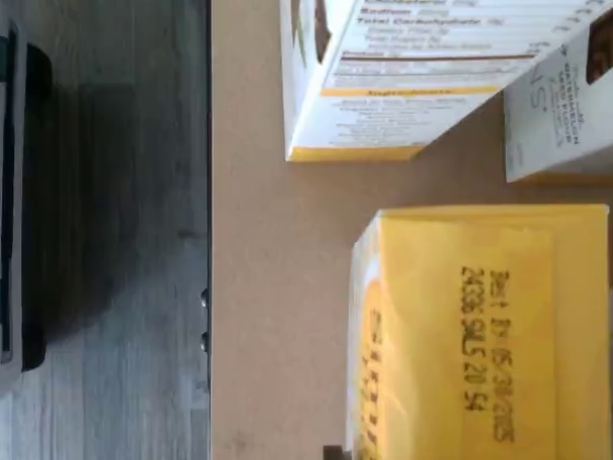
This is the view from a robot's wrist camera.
Need the camera-distance difference: the spot at pixel (68, 350) minus the spot at pixel (272, 414). (in centimetres) Number only.
=> 68.1
The spot at pixel (89, 401) or the spot at pixel (302, 213), which one's closer?
=> spot at pixel (302, 213)
The spot at pixel (39, 35) and the spot at pixel (279, 153): which is further from the camera?
=> spot at pixel (39, 35)
